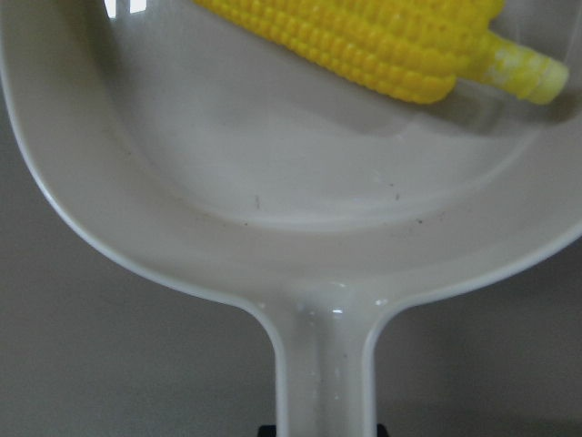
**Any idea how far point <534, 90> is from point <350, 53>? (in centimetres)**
6.5 cm.

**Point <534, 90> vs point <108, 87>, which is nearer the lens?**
Point <534, 90>.

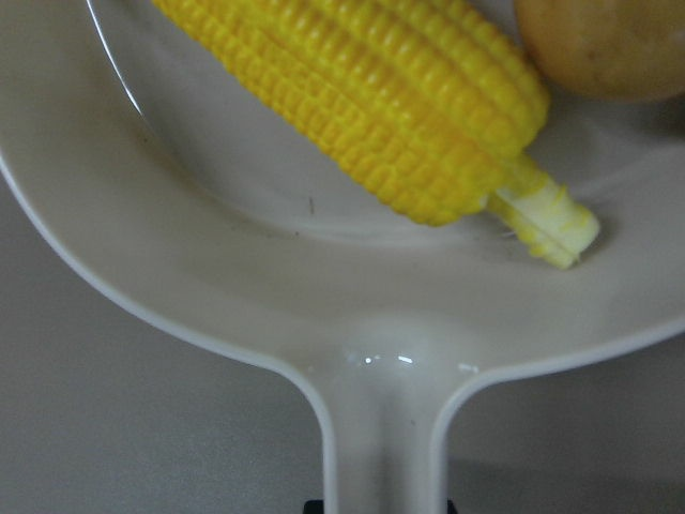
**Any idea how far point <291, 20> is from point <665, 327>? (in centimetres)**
11.7 cm.

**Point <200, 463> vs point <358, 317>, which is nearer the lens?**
Point <358, 317>.

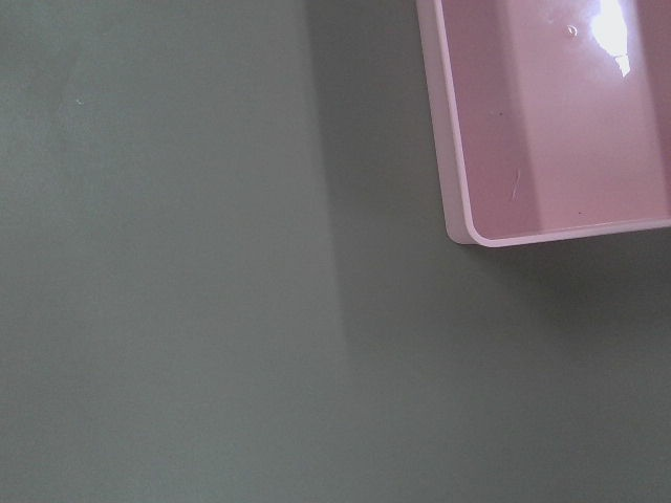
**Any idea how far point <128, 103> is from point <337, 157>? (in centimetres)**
17.3 cm.

